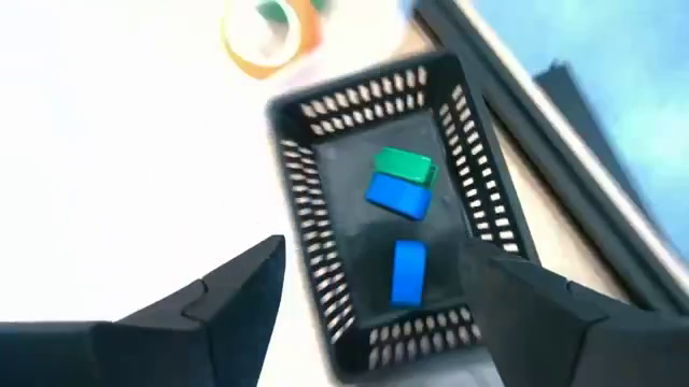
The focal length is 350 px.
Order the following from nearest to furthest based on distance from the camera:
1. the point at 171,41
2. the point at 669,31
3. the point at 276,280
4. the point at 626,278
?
the point at 276,280 < the point at 626,278 < the point at 669,31 < the point at 171,41

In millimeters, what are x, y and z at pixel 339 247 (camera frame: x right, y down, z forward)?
(-3, 37, 232)

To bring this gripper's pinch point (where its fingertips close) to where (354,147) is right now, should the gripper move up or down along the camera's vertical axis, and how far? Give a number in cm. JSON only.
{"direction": "up", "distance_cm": 4.9}

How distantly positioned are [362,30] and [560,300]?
230 millimetres

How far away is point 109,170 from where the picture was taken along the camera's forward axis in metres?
0.263

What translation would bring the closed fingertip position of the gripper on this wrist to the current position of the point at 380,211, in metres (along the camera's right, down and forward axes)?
(0.014, -0.006, 0.123)

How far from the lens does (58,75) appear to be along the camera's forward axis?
281 millimetres

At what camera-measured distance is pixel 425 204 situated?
215 mm

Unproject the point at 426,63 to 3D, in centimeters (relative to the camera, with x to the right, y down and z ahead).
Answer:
(4.7, -7.2, 19.7)

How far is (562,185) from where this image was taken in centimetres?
19.3

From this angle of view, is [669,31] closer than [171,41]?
Yes

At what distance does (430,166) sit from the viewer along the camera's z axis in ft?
0.694

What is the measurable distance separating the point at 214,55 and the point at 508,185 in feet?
0.736

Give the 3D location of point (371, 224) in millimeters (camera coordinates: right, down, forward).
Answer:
(19, 21, 232)

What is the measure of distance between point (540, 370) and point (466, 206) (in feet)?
0.517

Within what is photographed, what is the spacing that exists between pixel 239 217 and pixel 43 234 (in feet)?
0.513

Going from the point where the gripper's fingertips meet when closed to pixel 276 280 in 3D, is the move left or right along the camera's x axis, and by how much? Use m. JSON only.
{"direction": "left", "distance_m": 0.029}

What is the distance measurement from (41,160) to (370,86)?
10.41 inches

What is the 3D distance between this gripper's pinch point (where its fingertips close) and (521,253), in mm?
97

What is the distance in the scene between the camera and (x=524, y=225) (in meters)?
0.168

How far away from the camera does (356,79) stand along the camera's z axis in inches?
7.76

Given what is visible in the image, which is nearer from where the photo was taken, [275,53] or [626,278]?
[626,278]

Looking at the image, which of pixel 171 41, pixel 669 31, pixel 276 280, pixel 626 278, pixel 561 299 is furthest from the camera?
pixel 171 41

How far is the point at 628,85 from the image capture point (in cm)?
22.1

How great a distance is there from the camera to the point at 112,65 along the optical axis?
0.275 meters

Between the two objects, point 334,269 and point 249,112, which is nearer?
point 334,269
